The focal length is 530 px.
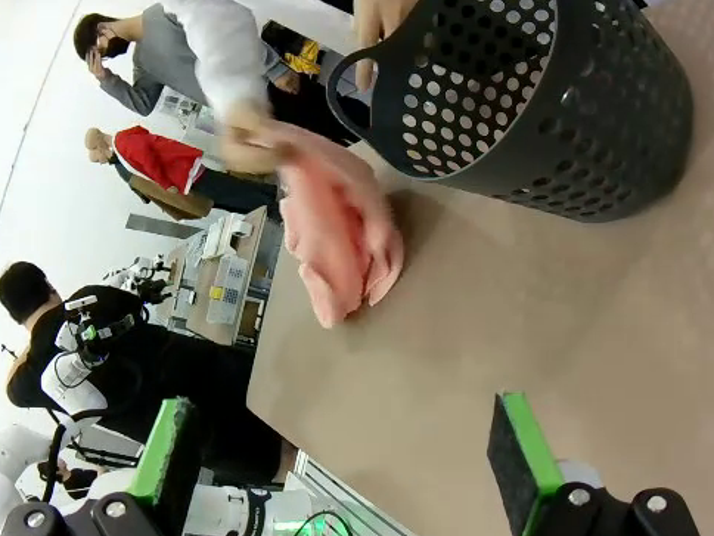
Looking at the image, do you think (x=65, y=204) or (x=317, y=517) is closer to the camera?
(x=317, y=517)

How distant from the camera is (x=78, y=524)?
9.2 cm

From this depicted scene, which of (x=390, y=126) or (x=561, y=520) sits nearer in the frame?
(x=561, y=520)

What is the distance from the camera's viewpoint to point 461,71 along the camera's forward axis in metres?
0.504

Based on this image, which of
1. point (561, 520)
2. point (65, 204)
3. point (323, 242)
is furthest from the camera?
point (65, 204)

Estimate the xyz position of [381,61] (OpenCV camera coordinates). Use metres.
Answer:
(0.025, -0.194, 0.479)

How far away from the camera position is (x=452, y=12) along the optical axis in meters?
0.472

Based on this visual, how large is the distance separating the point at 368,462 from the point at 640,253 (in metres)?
0.469

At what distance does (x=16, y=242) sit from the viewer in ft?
10.040

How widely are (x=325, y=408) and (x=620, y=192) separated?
2.050 feet

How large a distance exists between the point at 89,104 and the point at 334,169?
127.58 inches

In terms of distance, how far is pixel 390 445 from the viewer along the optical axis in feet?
2.240

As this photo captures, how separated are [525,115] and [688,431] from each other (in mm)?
263

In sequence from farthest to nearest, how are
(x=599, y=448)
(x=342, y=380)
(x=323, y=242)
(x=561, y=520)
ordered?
(x=342, y=380) → (x=323, y=242) → (x=599, y=448) → (x=561, y=520)

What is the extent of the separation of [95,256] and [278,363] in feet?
8.920

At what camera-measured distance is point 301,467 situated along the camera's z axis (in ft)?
3.930

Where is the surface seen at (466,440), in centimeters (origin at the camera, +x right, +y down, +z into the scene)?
(12.2, 18.9, 55.9)

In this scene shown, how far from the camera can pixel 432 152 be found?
50.8cm

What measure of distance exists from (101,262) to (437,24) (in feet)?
11.070

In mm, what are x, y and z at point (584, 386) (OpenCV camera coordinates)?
(205, 105, 443)

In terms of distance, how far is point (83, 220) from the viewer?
10.707ft

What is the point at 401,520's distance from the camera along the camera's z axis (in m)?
0.615

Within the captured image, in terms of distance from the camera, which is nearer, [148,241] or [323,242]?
[323,242]
